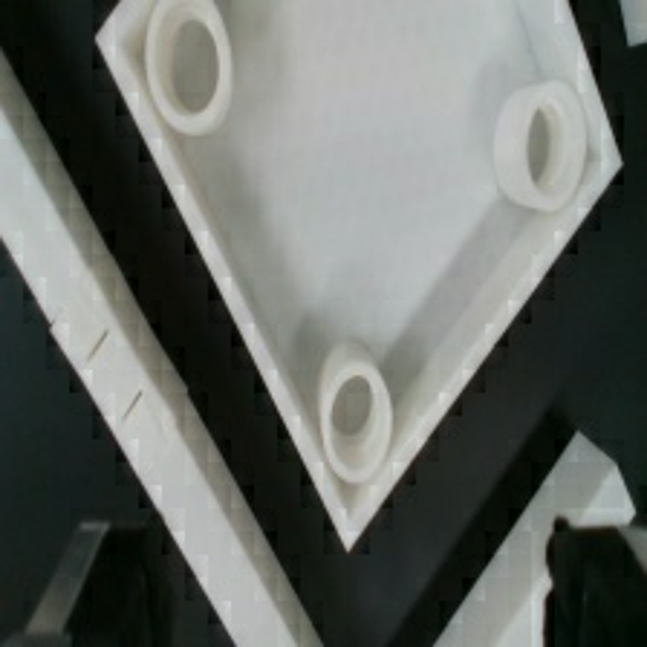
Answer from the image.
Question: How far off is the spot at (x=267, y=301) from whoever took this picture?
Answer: 0.22 m

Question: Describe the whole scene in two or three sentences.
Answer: A shallow white panel with raised edges sits on a black surface, with three hollow white rings visible near its corners. A long white bar runs diagonally on the left, and another white piece is at the lower right. Dark gripper fingers show at the two bottom corners.

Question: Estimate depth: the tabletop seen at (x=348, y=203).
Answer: 0.22 m

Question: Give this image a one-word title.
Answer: Parts

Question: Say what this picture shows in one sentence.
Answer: A white tray-like part with raised rings near its corners lies on a dark surface, with white bar-shaped pieces beside it.

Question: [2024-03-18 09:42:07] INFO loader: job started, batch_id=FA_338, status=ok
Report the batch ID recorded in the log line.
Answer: The batch ID is FA_338.

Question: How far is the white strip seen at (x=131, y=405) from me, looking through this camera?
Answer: 0.20 m

